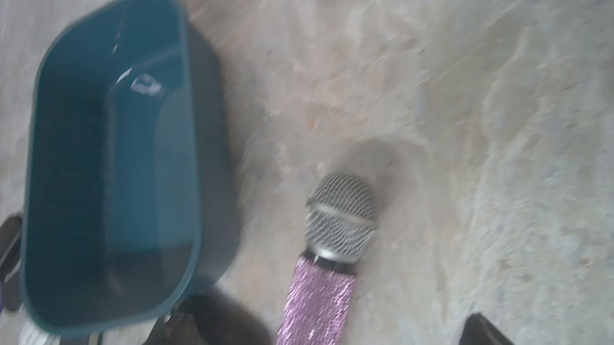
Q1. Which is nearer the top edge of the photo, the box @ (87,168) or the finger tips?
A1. The box @ (87,168).

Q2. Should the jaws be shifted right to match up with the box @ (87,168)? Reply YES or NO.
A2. NO.

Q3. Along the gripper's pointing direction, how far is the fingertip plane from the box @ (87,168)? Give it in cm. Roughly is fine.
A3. 19 cm.

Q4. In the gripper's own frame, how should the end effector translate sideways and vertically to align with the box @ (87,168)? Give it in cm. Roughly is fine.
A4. Left: 23 cm, then down: 6 cm.

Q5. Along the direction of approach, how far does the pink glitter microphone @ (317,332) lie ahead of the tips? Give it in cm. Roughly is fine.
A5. 6 cm.

